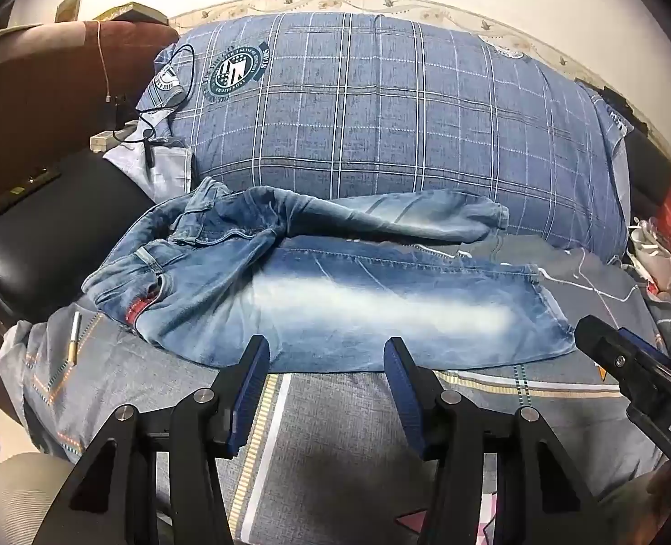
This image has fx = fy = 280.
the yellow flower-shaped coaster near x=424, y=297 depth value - yellow flower-shaped coaster not visible
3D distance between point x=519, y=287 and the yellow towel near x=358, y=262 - yellow towel not visible
the bulky blue plaid quilt near x=374, y=116–point x=448, y=350 distance - 42.3 cm
